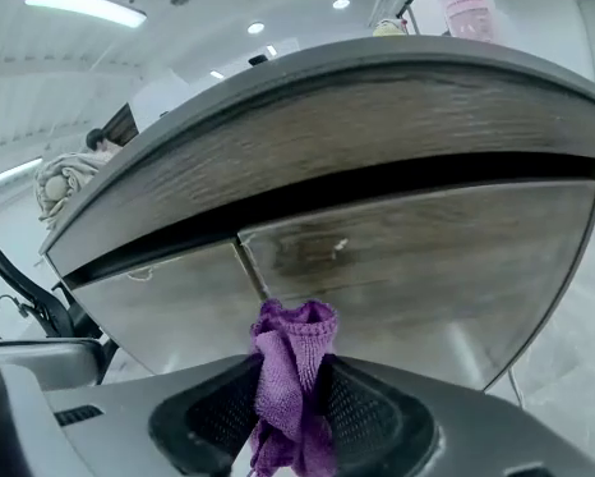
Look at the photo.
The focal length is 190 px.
Would the wood-grain cabinet doors at (419, 269) be more than 20 cm from the camera in this shot? (yes/no) no
Estimate the camera's range to pixel (284, 255). (Unit: cm) 14
Need to know the nearer one: the purple cloth at (294, 386) or pixel (118, 237). purple cloth at (294, 386)
How far off is pixel (138, 201) from whoever took this picture? (Unit: cm) 13
How much distance separates the camera from pixel (406, 276)? (Unit: cm) 14
